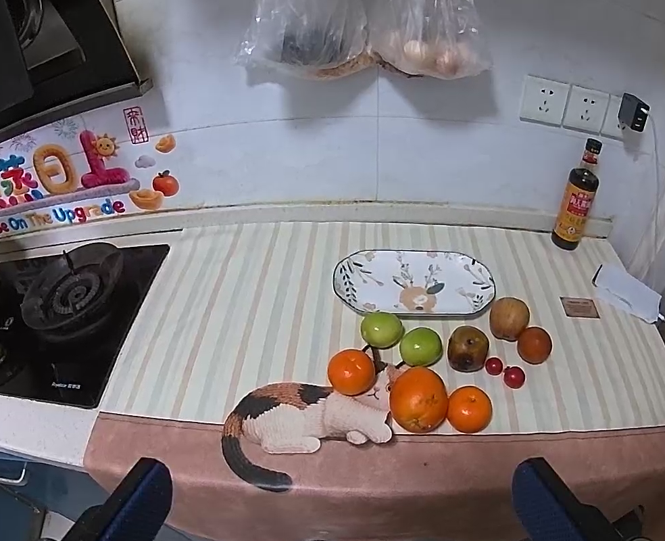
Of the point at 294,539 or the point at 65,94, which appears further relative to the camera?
the point at 65,94

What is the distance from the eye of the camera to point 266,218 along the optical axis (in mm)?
877

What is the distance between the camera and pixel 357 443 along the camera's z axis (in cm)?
50.3

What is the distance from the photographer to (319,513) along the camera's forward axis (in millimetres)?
480

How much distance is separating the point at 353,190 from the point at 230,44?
38.1cm

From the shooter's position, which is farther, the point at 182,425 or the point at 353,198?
the point at 353,198

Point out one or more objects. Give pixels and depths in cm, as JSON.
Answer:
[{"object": "brown apple", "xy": [468, 348], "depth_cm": 55.1}, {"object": "pale apple", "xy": [509, 318], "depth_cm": 59.2}, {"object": "gas hob", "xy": [48, 320], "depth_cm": 67.6}, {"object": "soy sauce bottle", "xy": [578, 198], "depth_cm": 71.0}, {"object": "dark orange fruit", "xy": [534, 344], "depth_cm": 56.2}, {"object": "oval patterned plate", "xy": [413, 281], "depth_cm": 71.9}]

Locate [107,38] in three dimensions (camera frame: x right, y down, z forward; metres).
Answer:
(-0.352, -0.387, 0.518)

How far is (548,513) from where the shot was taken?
0.078 m

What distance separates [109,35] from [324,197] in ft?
1.743

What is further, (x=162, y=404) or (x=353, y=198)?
(x=353, y=198)

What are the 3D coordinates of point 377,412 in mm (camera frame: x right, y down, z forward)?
(61, 191, 537)

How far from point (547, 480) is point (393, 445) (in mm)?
449

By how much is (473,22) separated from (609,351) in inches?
22.49

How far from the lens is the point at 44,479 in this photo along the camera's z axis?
1.844ft

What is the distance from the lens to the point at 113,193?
2.796 ft

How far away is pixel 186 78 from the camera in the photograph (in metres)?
0.677

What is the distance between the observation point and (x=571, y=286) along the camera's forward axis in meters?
0.706
